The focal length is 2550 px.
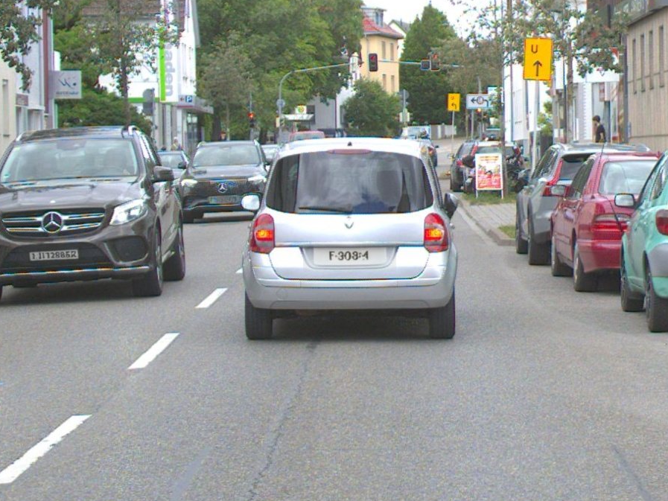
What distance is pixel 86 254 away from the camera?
25.9 m

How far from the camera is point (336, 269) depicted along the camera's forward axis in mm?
19133

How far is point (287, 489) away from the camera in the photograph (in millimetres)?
11643

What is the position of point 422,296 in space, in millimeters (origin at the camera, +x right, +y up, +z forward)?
(655, -340, 18936)

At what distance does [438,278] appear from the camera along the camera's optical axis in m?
19.0

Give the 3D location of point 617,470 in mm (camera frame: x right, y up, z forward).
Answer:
(1369, -1053, 12297)

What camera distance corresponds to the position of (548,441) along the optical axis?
13.7 meters

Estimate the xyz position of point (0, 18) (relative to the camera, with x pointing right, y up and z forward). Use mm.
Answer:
(-4971, 3446, 38217)

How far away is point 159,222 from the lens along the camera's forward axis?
86.2 ft

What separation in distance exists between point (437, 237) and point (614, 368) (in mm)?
1895

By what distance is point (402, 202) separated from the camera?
18939 millimetres

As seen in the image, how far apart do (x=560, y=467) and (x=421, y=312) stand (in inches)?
263

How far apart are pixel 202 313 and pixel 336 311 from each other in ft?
16.8

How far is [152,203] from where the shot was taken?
85.9 feet

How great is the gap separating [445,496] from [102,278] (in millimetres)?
15100

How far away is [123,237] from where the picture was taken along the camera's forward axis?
85.4 feet
